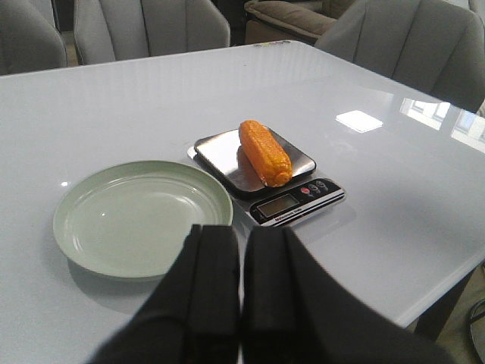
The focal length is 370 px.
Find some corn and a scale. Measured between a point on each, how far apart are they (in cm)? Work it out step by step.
Corn: at (270, 161), depth ≈ 45.4 cm
Scale: at (311, 192), depth ≈ 49.3 cm
Offset in the image plane ≈ 7.1 cm
Depth offset = 49.3 - 45.4 = 3.9 cm
Distance = √(offset in the image plane² + depth offset²) = √(7.1² + 3.9²) = 8.1 cm
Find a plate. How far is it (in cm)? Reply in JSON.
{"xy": [123, 221], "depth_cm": 44.0}
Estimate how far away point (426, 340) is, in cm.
6.4
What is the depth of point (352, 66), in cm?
101.1
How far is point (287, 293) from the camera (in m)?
0.084
